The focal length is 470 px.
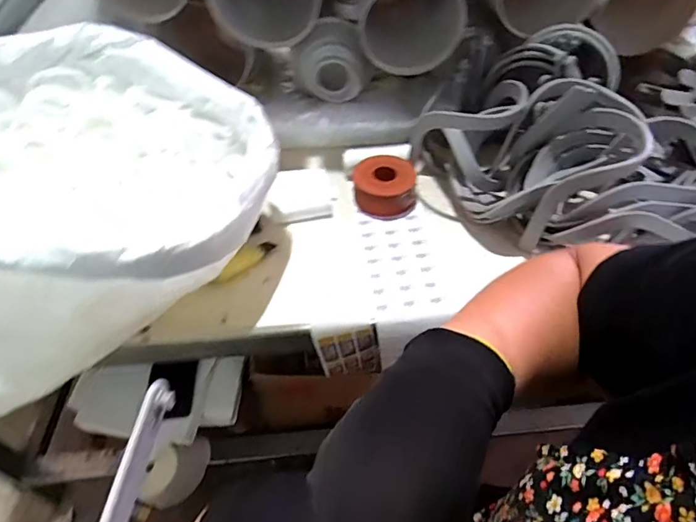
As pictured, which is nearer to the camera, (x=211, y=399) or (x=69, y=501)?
(x=211, y=399)

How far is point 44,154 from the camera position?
22.84 inches

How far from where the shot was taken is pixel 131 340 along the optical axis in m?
0.605

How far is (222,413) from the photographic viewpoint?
81.4 centimetres

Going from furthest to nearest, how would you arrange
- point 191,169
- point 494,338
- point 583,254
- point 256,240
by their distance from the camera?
1. point 256,240
2. point 191,169
3. point 583,254
4. point 494,338

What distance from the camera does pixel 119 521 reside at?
0.259m

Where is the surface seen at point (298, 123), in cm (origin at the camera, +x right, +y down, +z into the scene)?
(-8.5, -23.9, 81.5)

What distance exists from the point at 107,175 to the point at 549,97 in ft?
1.947

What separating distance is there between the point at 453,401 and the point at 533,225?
0.454 m

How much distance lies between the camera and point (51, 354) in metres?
0.524

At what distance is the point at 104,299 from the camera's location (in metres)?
0.502

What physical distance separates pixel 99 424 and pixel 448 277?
2.017 ft

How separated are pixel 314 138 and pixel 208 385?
0.458 metres

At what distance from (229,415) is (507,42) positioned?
785 mm

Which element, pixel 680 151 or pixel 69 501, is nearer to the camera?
pixel 680 151

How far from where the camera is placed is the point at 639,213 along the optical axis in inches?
21.49

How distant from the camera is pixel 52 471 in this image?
0.956 meters

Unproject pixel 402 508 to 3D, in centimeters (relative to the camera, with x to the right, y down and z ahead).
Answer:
(2.5, 11.1, 21.5)

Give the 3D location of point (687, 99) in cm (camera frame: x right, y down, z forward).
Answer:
(47.5, -22.6, 62.0)

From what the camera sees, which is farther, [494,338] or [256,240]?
[256,240]

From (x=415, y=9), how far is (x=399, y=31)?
3.61 inches

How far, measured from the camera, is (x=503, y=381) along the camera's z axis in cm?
25.6

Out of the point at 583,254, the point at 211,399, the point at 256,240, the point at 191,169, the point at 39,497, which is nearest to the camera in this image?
the point at 583,254
